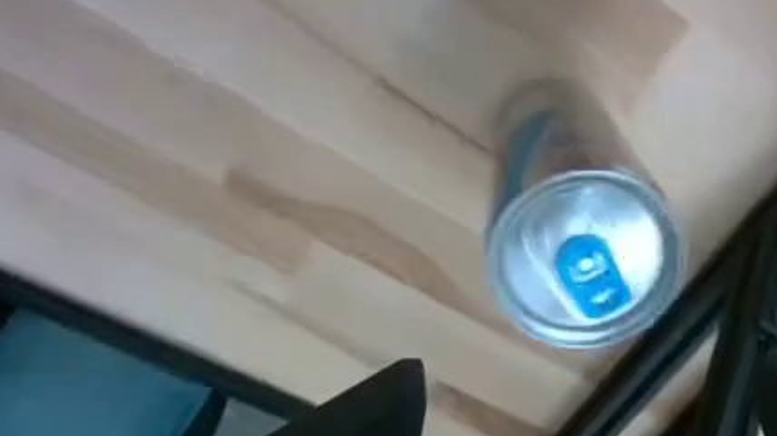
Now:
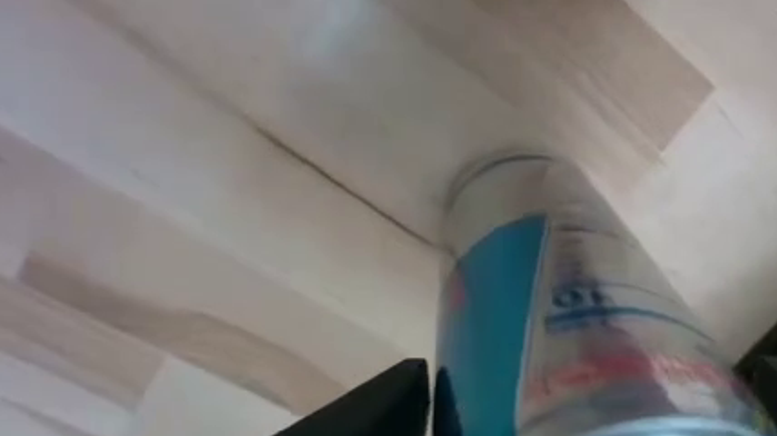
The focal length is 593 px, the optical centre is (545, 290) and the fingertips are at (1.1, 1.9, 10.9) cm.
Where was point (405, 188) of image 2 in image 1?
[474, 114]
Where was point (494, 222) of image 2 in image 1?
[520, 120]
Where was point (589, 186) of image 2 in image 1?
[596, 103]
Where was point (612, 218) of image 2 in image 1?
[605, 119]
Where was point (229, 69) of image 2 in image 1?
[359, 40]
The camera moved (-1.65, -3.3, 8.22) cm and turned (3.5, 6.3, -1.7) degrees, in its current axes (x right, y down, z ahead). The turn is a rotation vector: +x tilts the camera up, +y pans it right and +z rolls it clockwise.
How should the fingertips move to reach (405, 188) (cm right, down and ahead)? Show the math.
In image 1: (474, 114)
Lens distortion: small
Without the rotation = (474, 114) rotated by (-3.5, -6.3, 1.7) degrees = (413, 147)
Parallax in y = 147 − 188 = -41 px
Pixels from centre = 147 − 290 = -143 px
Depth = (focal length × move down − pixels from centre × move ahead) / parallax = (593 × (-3.3) − (-143) × 8.22) / (-41) = (-1956.9 − (-1175.46)) / (-41) = -781.44 / (-41) = 19.1 cm
Right of the camera = (x − centre x) × depth / focal length = (405 − 545) × 19.1 / 593 = -4.5 cm
Down from the camera = (y − centre y) × depth / focal length = (188 − 290) × 19.1 / 593 = -3.3 cm
From the fingertips = (right, down, depth) − fingertips = (-4.5, -3.3, 19.1) − (1.1, 1.9, 10.9) = (-5.6, -5.2, 8.2) cm
Is that point where the fingertips would close? no
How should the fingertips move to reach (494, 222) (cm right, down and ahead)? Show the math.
In image 1: (520, 120)
Lens distortion: small
Without the rotation = (520, 120) rotated by (-3.5, -6.3, 1.7) degrees = (460, 155)
Parallax in y = 155 − 222 = -67 px
Pixels from centre = 155 − 290 = -135 px
Depth = (focal length × move down − pixels from centre × move ahead) / parallax = (593 × (-3.3) − (-135) × 8.22) / (-67) = (-1956.9 − (-1109.7)) / (-67) = -847.2 / (-67) = 12.6 cm
Right of the camera = (x − centre x) × depth / focal length = (494 − 545) × 12.6 / 593 = -1.1 cm
Down from the camera = (y − centre y) × depth / focal length = (222 − 290) × 12.6 / 593 = -1.4 cm
From the fingertips = (right, down, depth) − fingertips = (-1.1, -1.4, 12.6) − (1.1, 1.9, 10.9) = (-2.2, -3.3, 1.7) cm
Is that point where the fingertips would close? no
